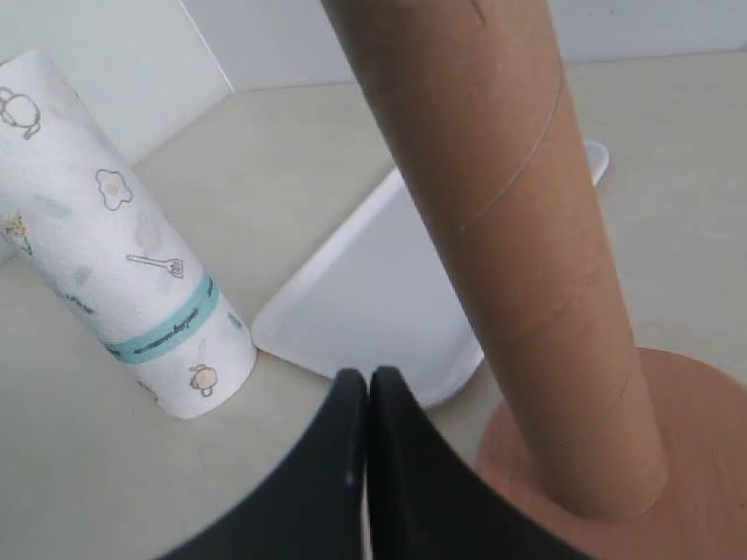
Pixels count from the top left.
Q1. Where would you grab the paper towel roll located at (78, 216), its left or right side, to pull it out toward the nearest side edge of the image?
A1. left

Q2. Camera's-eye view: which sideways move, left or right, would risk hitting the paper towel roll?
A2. left

